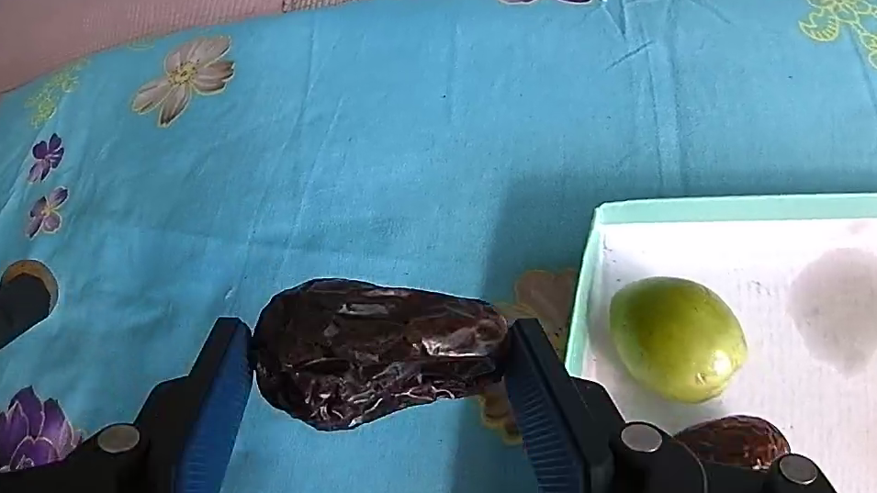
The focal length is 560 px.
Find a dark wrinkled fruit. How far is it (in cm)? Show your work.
Location: (342, 352)
Edges: (253, 344), (498, 376)
Apparent size = √((498 − 253)² + (376 − 344)²) = 247 px
Actual size ≈ 5.0 cm
Depth = focal length × actual size ÷ apparent size = 560 × 5.0 ÷ 247 = 11.3 cm
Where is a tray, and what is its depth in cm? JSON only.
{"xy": [837, 323], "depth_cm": 15.4}
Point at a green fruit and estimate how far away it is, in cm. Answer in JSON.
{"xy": [679, 340], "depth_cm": 15.1}
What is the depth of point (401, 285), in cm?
23.8
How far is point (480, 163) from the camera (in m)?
0.258
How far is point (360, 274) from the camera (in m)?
0.249
